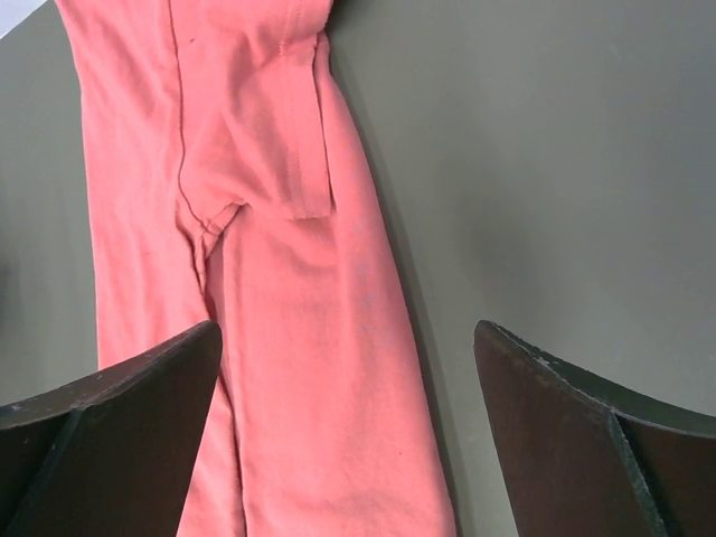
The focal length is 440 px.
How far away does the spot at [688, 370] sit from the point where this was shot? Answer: 0.176 m
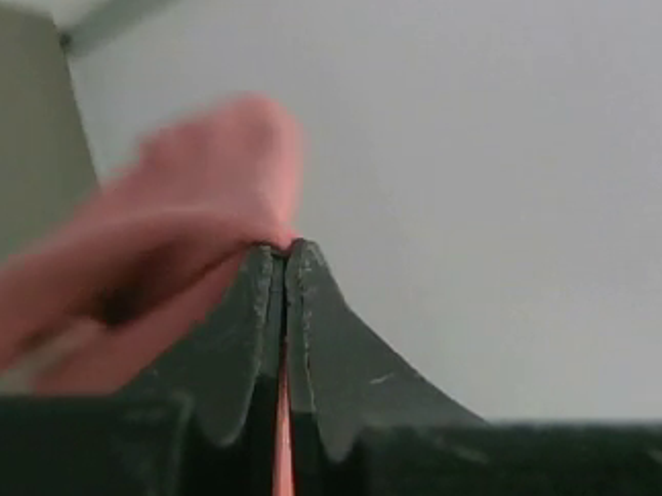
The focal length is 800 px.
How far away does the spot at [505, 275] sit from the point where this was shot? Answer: 0.712 m
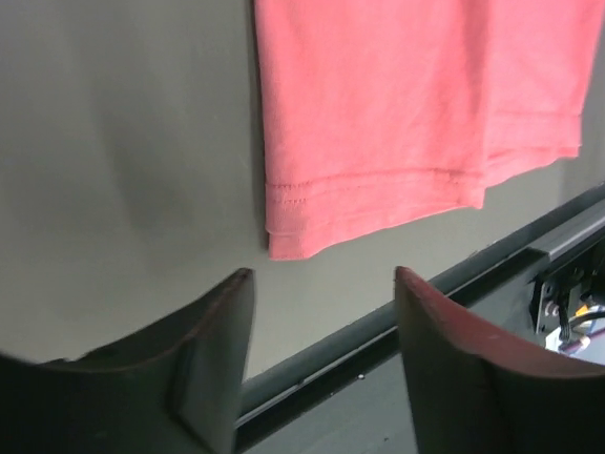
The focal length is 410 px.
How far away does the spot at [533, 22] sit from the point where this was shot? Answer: 0.228 m
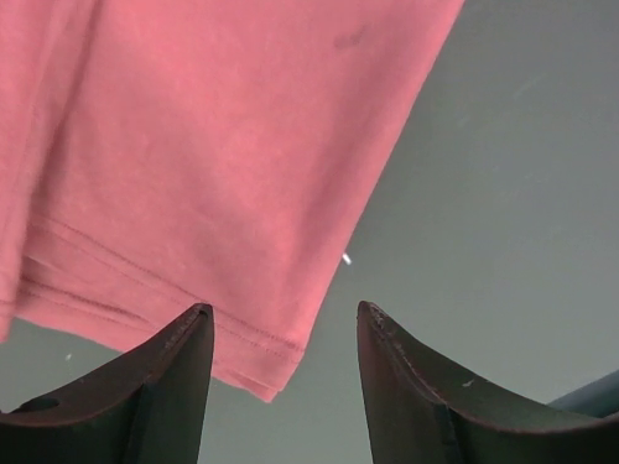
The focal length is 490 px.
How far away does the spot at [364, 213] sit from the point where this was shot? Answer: 0.210 m
